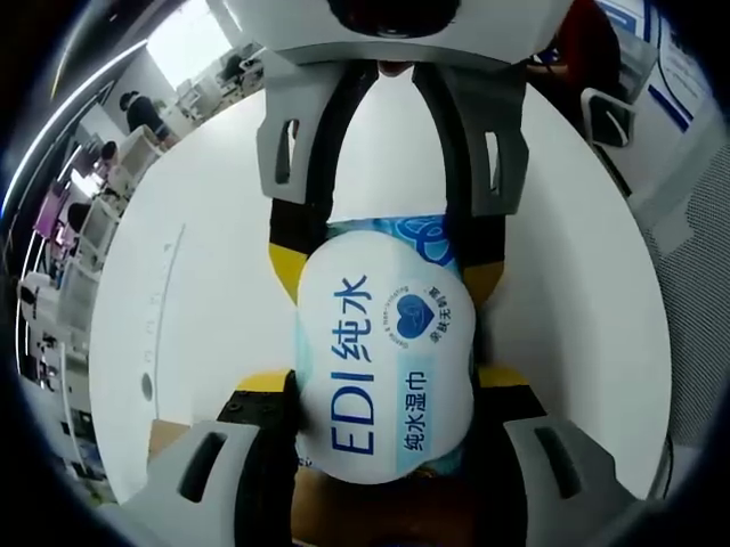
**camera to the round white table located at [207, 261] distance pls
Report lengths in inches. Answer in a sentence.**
The camera is separated from the round white table located at [207, 261] by 9.0 in.

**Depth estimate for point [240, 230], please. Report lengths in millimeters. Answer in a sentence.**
The z-distance from the camera to point [240, 230] is 232 mm.

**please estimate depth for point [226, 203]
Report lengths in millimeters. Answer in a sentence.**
Along the camera's viewing axis, point [226, 203] is 261 mm out.

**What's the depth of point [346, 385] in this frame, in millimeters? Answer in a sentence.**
The camera is separated from point [346, 385] by 82 mm.

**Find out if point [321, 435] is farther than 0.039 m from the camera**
yes

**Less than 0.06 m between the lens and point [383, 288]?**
no

